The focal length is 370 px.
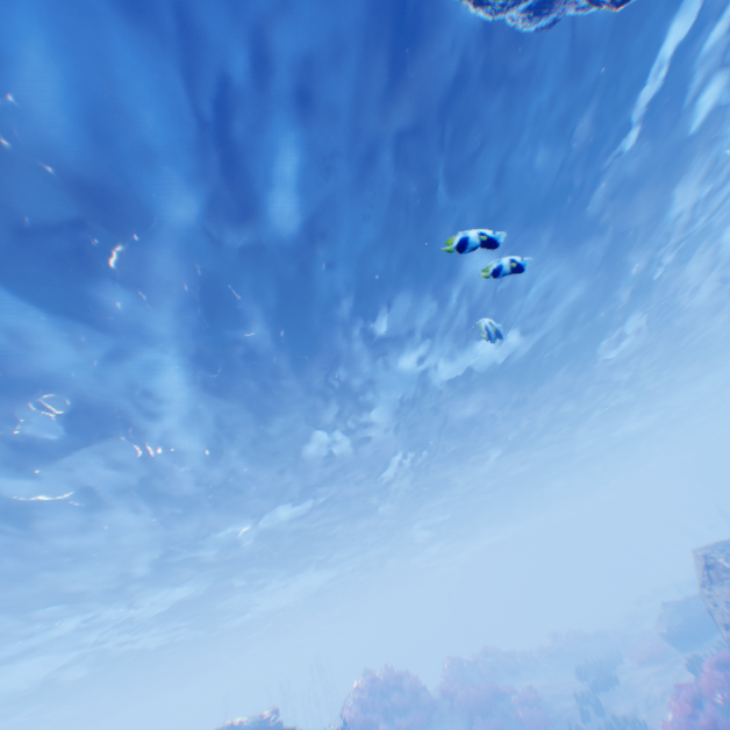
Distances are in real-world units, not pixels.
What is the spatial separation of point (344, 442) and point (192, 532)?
936cm

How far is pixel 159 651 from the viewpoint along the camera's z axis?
34.4m

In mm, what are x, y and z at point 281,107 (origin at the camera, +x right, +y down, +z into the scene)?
(-1617, -5009, 7197)

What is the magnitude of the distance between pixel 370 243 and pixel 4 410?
35.4ft

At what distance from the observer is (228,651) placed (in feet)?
153

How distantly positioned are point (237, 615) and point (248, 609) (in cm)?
123

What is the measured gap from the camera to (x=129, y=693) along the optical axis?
4344 centimetres

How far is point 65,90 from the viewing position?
5964 millimetres

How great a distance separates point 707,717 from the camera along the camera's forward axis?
9.93 m

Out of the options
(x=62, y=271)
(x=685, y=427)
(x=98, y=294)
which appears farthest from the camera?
(x=685, y=427)

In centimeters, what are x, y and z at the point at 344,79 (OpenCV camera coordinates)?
(-40, -558, 724)

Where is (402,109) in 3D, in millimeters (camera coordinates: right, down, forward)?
(817, -5527, 8022)

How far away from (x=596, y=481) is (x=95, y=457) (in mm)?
61482

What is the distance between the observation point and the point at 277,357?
12.1 metres

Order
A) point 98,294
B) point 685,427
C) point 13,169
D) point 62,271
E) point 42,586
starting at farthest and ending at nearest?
point 685,427 → point 42,586 → point 98,294 → point 62,271 → point 13,169

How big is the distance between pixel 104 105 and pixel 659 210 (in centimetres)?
1713

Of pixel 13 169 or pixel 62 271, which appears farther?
pixel 62 271

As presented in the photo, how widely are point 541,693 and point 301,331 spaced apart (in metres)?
21.5

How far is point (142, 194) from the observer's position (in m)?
7.42

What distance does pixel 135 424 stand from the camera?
474 inches

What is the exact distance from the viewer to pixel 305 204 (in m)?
8.75

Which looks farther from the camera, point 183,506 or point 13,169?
point 183,506

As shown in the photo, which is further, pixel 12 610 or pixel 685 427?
pixel 685 427
